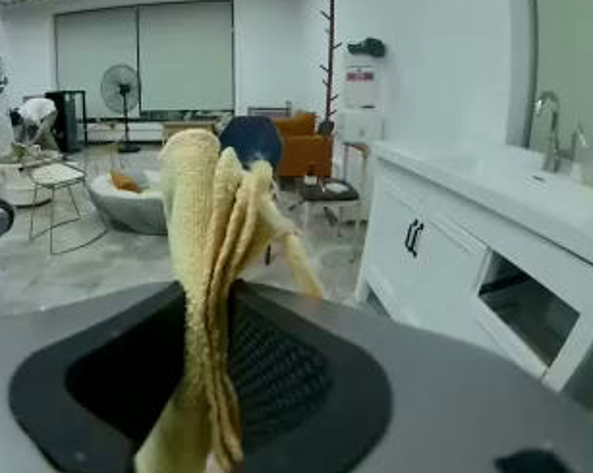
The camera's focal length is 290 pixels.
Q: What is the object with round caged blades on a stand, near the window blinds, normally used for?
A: It is used to move air around and cool a room.
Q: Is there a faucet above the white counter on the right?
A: Yes, there is a faucet above the white counter.
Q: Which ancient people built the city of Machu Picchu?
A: The Inca built Machu Picchu.
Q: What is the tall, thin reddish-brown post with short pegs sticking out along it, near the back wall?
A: It is a coat rack.
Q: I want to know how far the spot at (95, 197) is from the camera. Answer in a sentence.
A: I'd say 174 centimeters.
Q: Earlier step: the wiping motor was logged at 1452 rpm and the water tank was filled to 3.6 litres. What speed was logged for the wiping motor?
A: 1452 rpm
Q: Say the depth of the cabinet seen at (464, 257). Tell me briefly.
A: Roughly 86 centimeters.
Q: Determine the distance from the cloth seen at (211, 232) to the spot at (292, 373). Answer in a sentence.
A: I'd say 5 centimeters.
